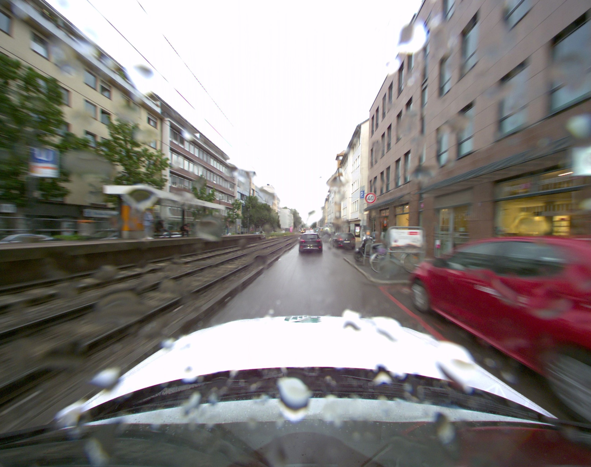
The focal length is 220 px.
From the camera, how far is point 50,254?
6889 mm

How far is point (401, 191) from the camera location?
15.3 m

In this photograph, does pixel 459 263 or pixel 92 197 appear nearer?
pixel 459 263

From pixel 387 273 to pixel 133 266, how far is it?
9990 mm

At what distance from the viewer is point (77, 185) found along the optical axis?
19.5m

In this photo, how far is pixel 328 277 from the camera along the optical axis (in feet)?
23.7

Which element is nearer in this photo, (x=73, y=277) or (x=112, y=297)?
(x=112, y=297)

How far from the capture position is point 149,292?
19.0 ft

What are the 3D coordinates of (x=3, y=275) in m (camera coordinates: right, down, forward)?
(-8.52, 1.23, 6.36)

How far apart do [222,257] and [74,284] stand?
690 cm

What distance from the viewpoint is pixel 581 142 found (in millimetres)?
4393

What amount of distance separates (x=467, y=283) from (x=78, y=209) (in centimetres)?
2763

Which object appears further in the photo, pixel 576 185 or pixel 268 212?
pixel 268 212

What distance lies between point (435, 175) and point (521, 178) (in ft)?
14.7

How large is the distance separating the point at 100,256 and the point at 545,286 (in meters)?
12.8

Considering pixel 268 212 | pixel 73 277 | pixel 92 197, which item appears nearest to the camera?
pixel 73 277

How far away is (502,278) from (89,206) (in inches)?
1117

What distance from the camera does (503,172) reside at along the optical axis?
707 cm

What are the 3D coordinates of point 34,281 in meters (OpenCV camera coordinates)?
(-8.19, 1.52, 6.83)

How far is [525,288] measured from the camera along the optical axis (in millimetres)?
2213

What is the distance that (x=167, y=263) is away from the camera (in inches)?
423

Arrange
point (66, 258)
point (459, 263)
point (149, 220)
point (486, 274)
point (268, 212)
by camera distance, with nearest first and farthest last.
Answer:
point (486, 274)
point (459, 263)
point (66, 258)
point (149, 220)
point (268, 212)

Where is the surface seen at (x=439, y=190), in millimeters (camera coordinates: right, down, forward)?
(6662, -1979, 10575)
